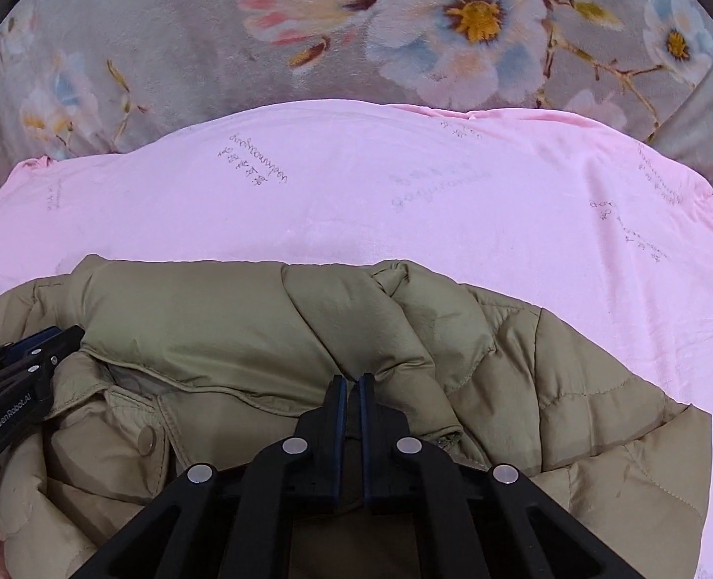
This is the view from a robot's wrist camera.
- nearer of the point at (603, 398) and the point at (220, 259): The point at (603, 398).
- depth at the point at (581, 317): 13.7 centimeters.
- nearest pick (the point at (268, 197), the point at (305, 113)): The point at (268, 197).
- the point at (575, 138) z distance from camera: 27.0 centimeters.
